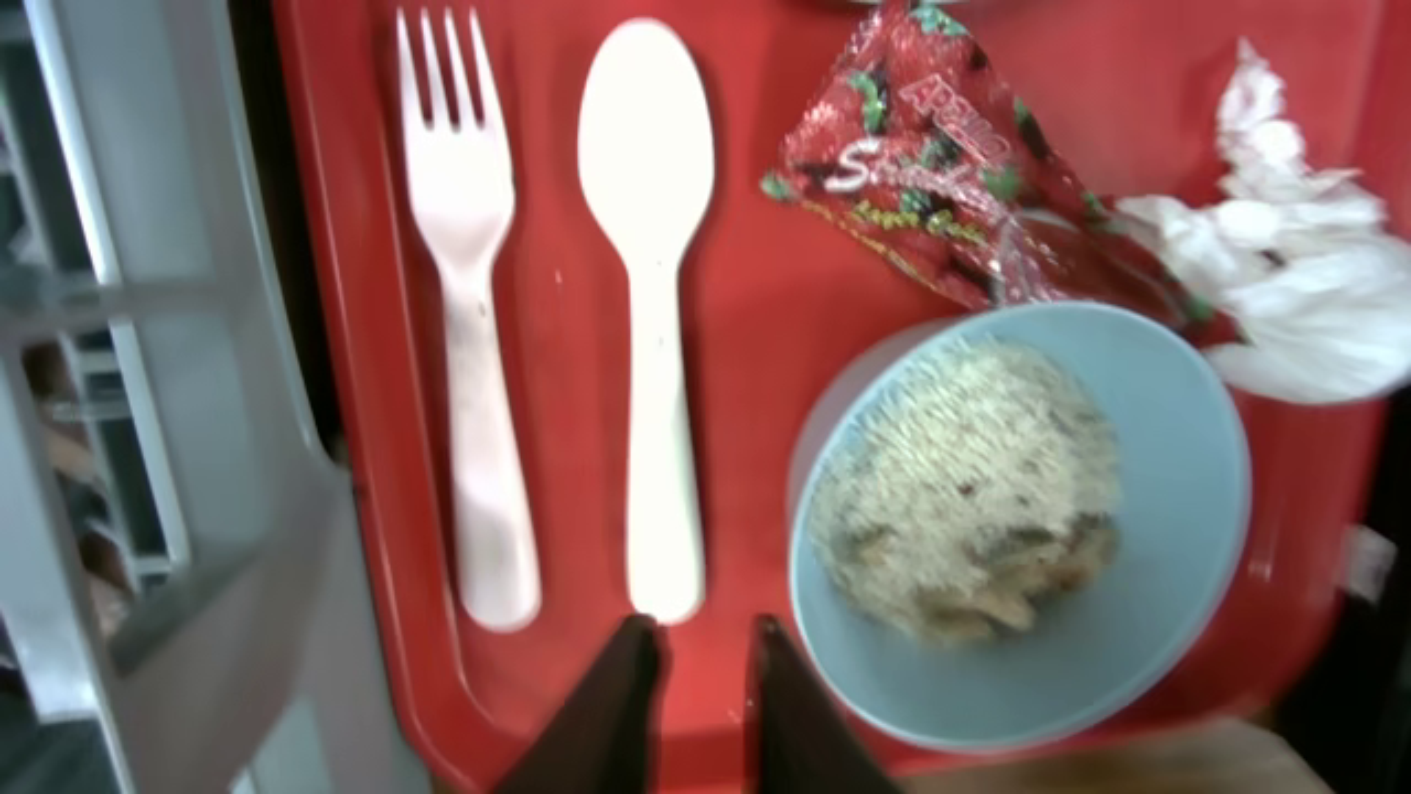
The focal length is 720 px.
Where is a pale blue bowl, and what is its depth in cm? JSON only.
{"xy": [1002, 695], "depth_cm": 20.0}
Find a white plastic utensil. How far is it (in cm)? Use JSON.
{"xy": [457, 153], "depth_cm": 17.3}
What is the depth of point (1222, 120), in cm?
19.5
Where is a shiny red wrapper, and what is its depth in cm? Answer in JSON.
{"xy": [918, 157], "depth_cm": 18.2}
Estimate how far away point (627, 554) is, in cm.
21.0
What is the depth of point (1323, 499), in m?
0.224
